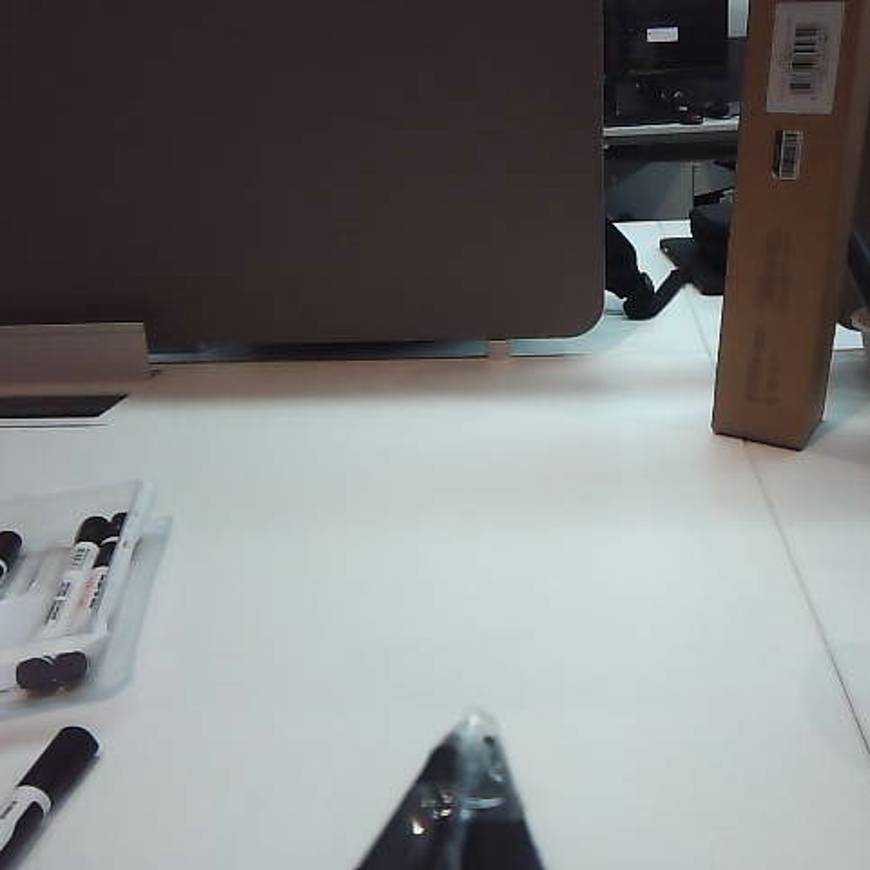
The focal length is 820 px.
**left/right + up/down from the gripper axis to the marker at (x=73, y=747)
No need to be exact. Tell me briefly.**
It's 182 mm to the left and 198 mm down.

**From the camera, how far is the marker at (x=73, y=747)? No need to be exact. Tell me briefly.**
Around 330 mm.

